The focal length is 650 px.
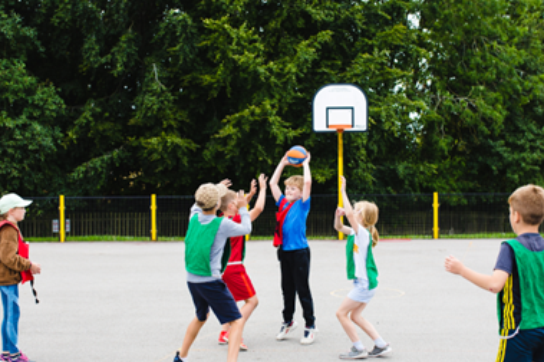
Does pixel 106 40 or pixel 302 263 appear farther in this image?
pixel 106 40

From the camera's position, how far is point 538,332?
3.86m

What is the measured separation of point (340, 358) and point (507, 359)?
9.00 ft

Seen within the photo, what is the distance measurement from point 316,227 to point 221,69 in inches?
283

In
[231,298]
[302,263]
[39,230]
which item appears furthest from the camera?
[39,230]

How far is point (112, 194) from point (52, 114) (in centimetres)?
544

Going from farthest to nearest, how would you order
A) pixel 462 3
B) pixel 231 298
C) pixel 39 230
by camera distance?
pixel 462 3, pixel 39 230, pixel 231 298

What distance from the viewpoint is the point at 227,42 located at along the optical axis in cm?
2524

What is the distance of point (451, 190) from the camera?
32109mm

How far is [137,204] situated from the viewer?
24.8 m

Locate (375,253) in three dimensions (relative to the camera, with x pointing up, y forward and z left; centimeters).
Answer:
(-204, 1819, -290)

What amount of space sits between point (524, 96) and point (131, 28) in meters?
19.3

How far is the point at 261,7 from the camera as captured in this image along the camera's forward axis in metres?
27.8

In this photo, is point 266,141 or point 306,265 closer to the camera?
point 306,265

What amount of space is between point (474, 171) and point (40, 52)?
70.2 ft

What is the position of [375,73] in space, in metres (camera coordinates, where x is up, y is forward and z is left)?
(4.39, 27.01, -4.26)

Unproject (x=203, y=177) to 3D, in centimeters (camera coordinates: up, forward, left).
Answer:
(15, 2840, 300)

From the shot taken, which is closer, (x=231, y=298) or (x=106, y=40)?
(x=231, y=298)

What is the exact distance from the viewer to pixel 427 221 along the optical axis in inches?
1009

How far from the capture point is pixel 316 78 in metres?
27.7

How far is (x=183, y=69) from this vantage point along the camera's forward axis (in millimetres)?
27621

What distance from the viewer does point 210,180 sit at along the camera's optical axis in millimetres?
28051

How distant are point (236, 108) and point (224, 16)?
4.40 metres
